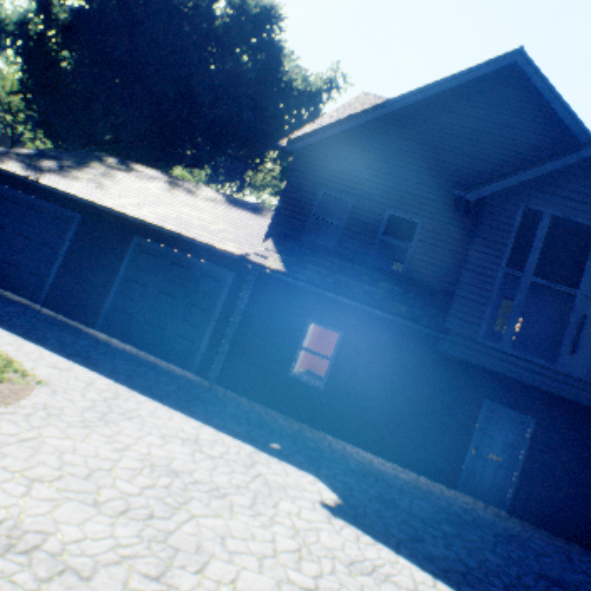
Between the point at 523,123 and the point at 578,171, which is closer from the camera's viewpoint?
the point at 578,171

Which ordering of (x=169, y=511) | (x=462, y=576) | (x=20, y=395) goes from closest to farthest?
(x=169, y=511)
(x=462, y=576)
(x=20, y=395)

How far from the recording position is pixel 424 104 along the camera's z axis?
564 inches

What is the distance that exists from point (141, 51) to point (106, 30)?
454 cm

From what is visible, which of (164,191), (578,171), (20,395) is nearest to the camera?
(20,395)

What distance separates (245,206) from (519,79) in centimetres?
1056

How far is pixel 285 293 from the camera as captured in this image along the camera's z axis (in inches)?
589

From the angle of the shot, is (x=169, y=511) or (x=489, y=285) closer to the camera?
(x=169, y=511)

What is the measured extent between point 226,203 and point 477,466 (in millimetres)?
12142

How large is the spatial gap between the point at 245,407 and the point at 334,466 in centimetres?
311

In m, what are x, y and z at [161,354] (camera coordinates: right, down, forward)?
(-3.71, 1.53, 15.90)

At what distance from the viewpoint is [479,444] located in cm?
1329

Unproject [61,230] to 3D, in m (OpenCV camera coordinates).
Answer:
(-7.23, -2.17, 17.31)

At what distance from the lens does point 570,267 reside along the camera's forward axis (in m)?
21.1

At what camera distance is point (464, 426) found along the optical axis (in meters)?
13.3

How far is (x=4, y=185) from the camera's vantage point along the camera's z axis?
18064 millimetres

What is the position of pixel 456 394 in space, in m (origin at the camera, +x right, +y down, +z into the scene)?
(4.05, 2.37, 13.44)

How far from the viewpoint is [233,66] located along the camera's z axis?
152ft

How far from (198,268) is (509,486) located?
9.94 m

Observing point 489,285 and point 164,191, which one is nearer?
point 489,285

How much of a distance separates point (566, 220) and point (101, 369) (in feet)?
38.5

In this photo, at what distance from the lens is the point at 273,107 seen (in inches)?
1777

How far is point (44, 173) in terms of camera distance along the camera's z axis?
1713 centimetres
